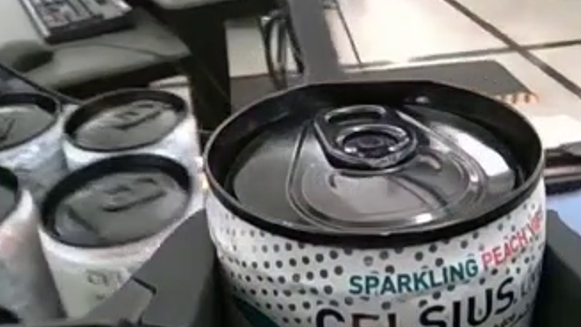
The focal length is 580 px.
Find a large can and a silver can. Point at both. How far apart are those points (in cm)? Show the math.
Large can: at (377, 199), depth ≈ 8.4 cm
Silver can: at (112, 210), depth ≈ 20.1 cm
Difference in the image plane ≈ 8.3 cm
Depth difference = 20.1 - 8.4 = 11.7 cm
Total distance = √(difference in the image plane² + depth difference²) = √(8.3² + 11.7²) = 14.3 cm
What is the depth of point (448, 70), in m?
3.257
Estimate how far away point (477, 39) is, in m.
3.627
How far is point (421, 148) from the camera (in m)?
0.095
